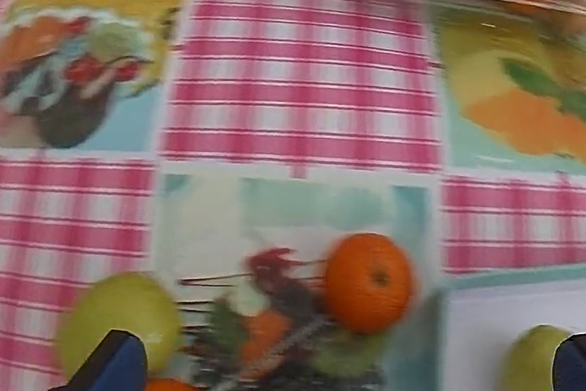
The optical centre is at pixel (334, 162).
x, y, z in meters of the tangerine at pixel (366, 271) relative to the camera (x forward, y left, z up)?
(0.172, -0.007, -0.028)

